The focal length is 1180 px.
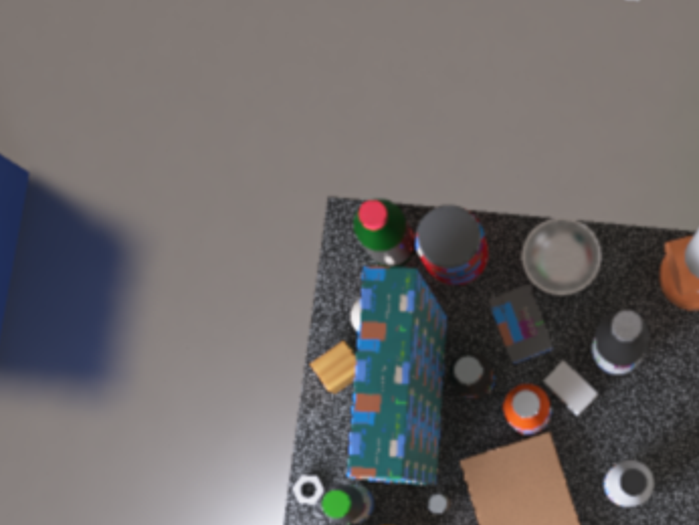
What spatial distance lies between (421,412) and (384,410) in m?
0.118

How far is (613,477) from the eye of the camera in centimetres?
127.0

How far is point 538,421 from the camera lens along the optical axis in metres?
1.319

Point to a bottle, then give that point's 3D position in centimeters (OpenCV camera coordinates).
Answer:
(629, 483), at (29.8, 23.7, 123.0)

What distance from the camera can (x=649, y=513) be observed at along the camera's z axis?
1.366 metres

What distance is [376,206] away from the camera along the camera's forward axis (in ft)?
4.374

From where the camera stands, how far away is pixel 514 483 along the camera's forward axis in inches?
54.14

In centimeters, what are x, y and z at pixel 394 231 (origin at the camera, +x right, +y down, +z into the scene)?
(5.3, -3.6, 136.2)

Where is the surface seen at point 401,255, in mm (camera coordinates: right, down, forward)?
(63, -8, 1434)

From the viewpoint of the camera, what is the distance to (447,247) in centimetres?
136.4

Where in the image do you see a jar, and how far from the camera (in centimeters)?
(451, 245), 136.4 centimeters

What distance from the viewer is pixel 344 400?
4.786 feet

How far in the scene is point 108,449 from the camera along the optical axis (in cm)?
243.5

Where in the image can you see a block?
(570, 388)
